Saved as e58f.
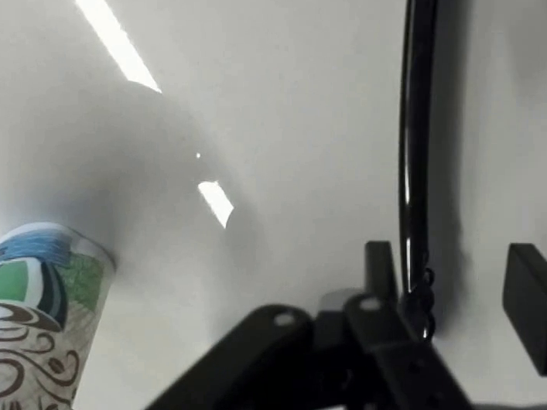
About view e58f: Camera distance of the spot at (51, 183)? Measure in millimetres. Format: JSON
{"answer_mm": 271}

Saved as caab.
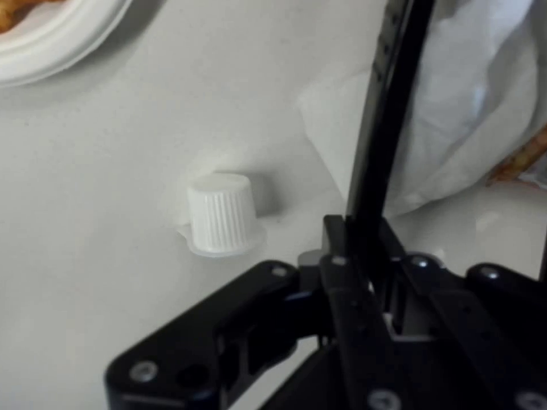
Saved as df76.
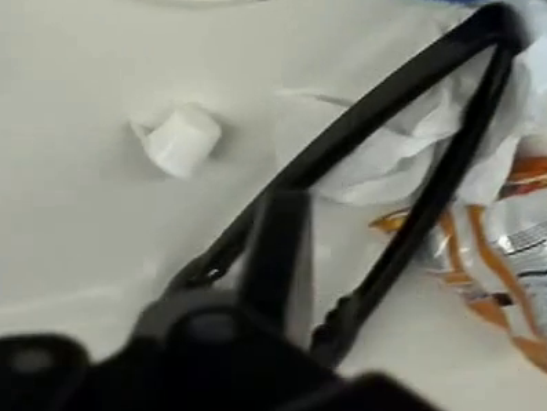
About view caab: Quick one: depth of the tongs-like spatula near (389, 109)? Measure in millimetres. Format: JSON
{"answer_mm": 125}

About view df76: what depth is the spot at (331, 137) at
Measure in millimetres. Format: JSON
{"answer_mm": 505}

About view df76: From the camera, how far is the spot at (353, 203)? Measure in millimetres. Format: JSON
{"answer_mm": 563}

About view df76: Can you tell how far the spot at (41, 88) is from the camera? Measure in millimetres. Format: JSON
{"answer_mm": 535}

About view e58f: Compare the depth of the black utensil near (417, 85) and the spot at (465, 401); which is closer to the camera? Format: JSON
{"answer": "spot at (465, 401)"}

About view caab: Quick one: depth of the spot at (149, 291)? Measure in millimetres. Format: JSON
{"answer_mm": 232}

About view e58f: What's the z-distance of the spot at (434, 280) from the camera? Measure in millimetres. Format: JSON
{"answer_mm": 272}

